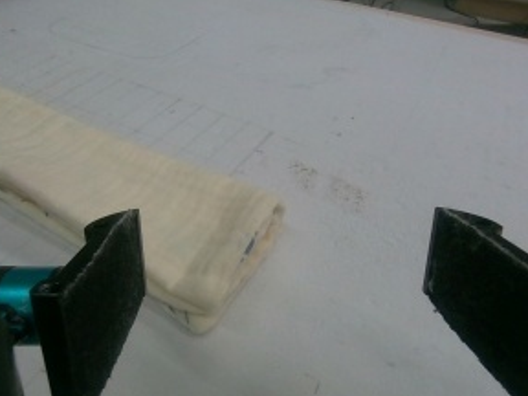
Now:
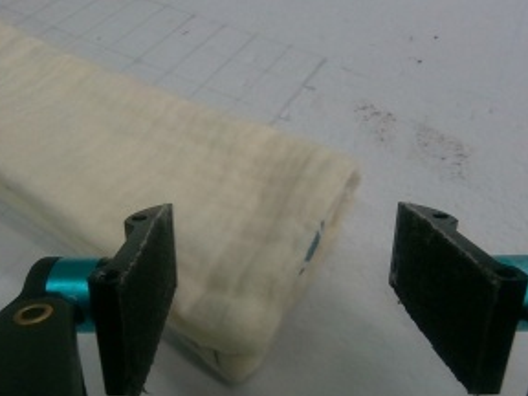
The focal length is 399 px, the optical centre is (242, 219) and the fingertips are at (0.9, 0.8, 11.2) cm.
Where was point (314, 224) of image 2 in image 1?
[250, 233]
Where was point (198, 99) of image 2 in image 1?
[180, 159]
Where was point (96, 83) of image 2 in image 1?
[111, 147]
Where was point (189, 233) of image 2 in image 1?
[174, 243]
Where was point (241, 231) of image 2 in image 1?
[207, 241]
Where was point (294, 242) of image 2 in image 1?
[238, 243]
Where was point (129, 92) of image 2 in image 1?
[134, 154]
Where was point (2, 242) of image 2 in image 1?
[40, 251]
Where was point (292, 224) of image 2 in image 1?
[238, 233]
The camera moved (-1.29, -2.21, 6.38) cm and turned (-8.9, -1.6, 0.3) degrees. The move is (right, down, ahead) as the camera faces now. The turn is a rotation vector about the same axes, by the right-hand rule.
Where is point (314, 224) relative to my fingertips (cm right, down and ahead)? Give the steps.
Match in image 1: (250, 233)
Lens distortion: small
With the camera's turn undone = (250, 233) rotated by (8.9, 1.6, -0.3) degrees = (261, 171)
Shift in x = 261 − 314 = -53 px
Pixels from centre = 261 − 242 = 19 px
Depth = (focal length × move right − pixels from centre × move ahead) / shift = (399 × (-1.29) − 19 × 6.38) / (-53) = (-514.71 − 121.22) / (-53) = -635.93 / (-53) = 12.0 cm
Right of the camera = (x − centre x) × depth / focal length = (314 − 242) × 12.0 / 399 = 2.2 cm
Down from the camera = (y − centre y) × depth / focal length = (224 − 219) × 12.0 / 399 = 0.2 cm
Offset = (right, down, depth) − fingertips = (2.2, 0.2, 12.0) − (0.9, 0.8, 11.2) = (1.3, -0.6, 0.8) cm
Between the fingers? maybe
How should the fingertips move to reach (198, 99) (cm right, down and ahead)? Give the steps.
Match in image 1: (180, 159)
Lens distortion: small
With the camera's turn undone = (180, 159) rotated by (8.9, 1.6, -0.3) degrees = (189, 94)
Shift in x = 189 − 198 = -9 px, too small to triangulate
Depth ≈ 17.3 cm
Right of the camera = (x − centre x) × depth / focal length = (198 − 242) × 17.3 / 399 = -1.9 cm
Down from the camera = (y − centre y) × depth / focal length = (99 − 219) × 17.3 / 399 = -5.2 cm
Offset = (right, down, depth) − fingertips = (-1.9, -5.2, 17.3) − (0.9, 0.8, 11.2) = (-2.8, -6.0, 6.1) cm
Between the fingers? no
